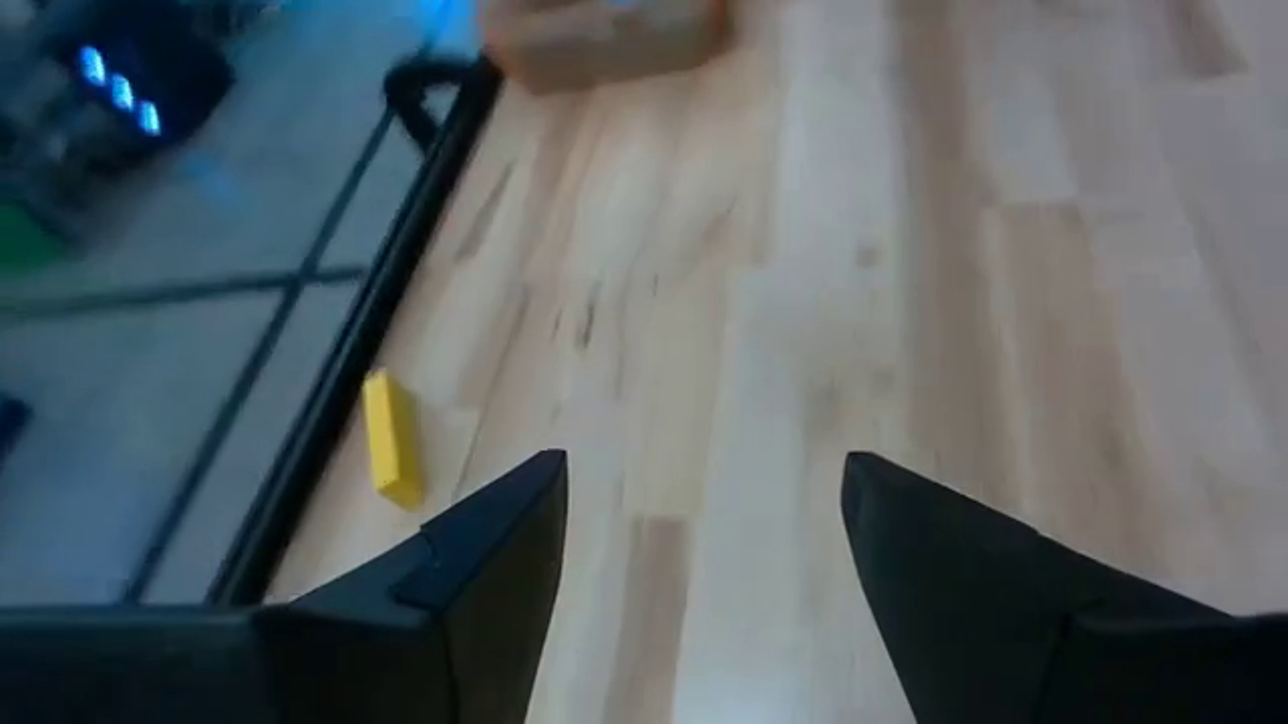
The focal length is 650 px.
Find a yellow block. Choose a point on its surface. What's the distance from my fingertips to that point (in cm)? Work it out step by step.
Where the fingertips would meet: pixel (710, 483), depth: about 11.0 cm
Yellow block: pixel (387, 401), depth: about 36.8 cm
Ahead = object depth - fingertip depth = 36.8 - 11.0 = 25.8 cm
Right of the fingertips: about -15.8 cm
Down from the fingertips: about -0.1 cm
Straight-line distance = sqrt(ahead^2 + right^2 + down^2) = sqrt(25.8^2 + (-15.8)^2 + (-0.1)^2) = 30.3 cm
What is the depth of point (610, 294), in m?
0.389
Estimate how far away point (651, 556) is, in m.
0.293
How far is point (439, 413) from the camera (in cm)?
38.2
